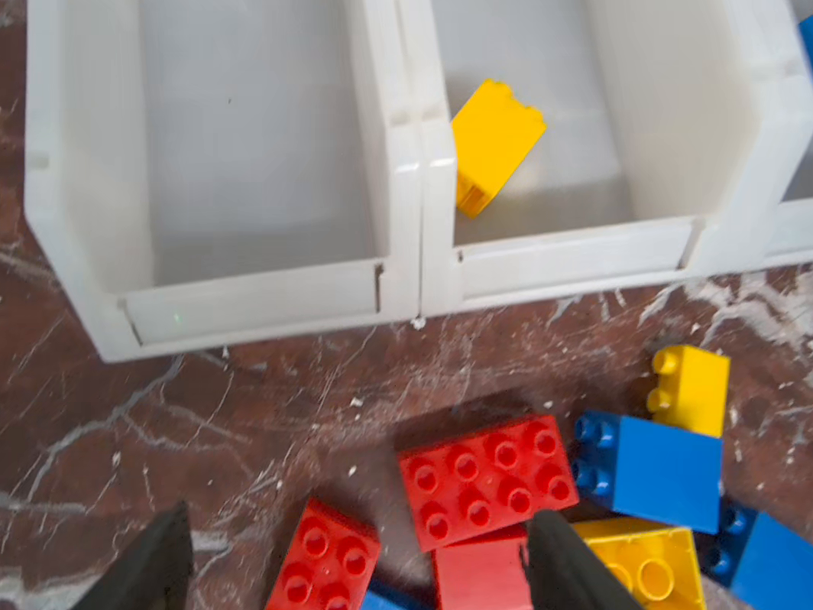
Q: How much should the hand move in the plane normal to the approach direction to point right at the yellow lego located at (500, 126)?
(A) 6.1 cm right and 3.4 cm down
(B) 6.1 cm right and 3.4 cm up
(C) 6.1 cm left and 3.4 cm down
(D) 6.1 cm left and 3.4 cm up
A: B
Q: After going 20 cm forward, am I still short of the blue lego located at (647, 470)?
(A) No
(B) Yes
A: A
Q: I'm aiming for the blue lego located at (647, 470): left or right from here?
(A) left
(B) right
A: B
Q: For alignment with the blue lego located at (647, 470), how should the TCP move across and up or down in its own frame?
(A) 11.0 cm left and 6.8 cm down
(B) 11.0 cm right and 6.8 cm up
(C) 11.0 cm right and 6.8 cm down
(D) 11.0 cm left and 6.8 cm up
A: C
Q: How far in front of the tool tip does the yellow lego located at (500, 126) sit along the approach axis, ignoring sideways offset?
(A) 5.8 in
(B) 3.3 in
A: A
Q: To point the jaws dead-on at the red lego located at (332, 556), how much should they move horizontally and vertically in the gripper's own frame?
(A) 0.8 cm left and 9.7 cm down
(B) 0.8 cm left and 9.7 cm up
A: A
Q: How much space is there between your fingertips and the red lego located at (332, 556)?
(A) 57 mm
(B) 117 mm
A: B
